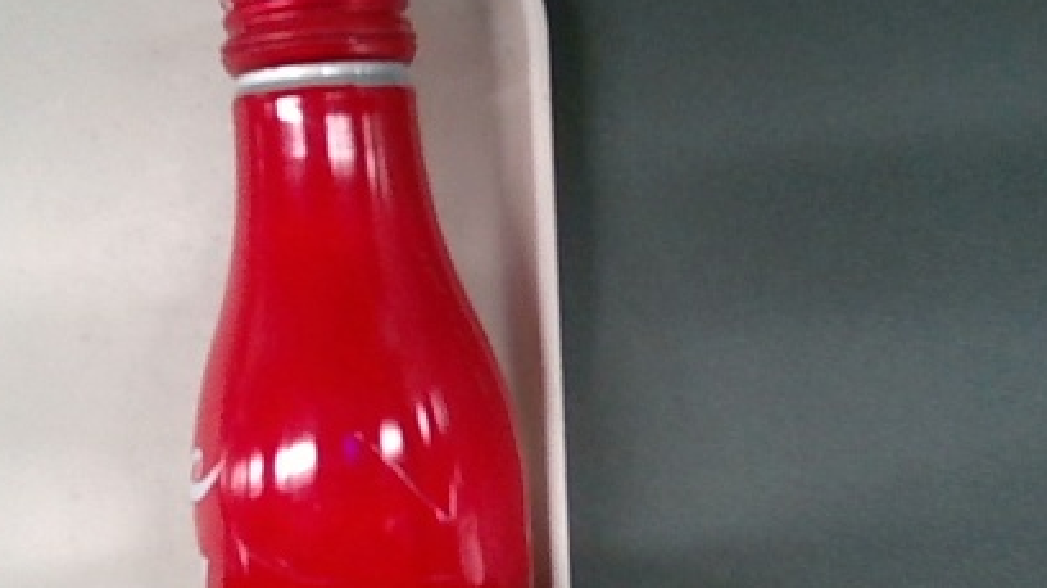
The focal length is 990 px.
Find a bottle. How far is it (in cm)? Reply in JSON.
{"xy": [360, 525], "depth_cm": 12.5}
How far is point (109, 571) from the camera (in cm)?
19.1
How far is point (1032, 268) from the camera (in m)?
0.171
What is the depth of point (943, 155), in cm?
17.0
